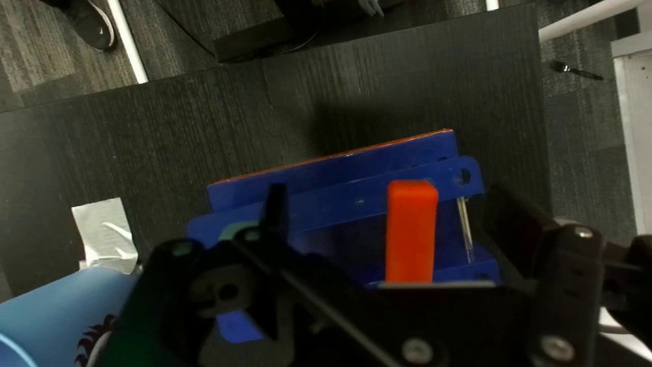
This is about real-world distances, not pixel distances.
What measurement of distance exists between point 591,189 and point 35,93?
1.735 metres

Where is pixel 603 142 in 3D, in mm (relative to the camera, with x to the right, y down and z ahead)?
(836, -127, 1132)

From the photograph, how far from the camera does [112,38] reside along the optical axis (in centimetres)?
107.3

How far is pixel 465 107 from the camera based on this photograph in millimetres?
277

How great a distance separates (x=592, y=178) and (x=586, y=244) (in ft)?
4.217

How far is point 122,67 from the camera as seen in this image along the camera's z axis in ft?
3.639

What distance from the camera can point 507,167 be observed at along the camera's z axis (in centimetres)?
28.0

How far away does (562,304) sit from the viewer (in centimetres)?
7.7

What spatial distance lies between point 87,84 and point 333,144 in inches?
45.07

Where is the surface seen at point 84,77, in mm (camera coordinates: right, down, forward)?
(-730, -325, 1129)

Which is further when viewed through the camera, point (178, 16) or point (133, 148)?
point (178, 16)

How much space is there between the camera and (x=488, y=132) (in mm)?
277

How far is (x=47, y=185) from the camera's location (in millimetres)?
320

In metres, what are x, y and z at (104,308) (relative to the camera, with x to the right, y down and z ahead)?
(-0.162, 0.090, 0.273)

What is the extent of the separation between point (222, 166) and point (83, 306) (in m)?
0.137

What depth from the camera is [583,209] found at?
116.4 cm

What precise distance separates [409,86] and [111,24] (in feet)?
3.671

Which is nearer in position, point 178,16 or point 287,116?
point 287,116

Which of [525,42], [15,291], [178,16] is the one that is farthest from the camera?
[178,16]

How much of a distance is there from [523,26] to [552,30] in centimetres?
84.5

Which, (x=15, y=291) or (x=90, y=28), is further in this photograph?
(x=90, y=28)

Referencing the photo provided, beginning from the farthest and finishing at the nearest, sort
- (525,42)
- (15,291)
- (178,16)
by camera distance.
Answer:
(178,16), (15,291), (525,42)

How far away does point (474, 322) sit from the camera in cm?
8.1
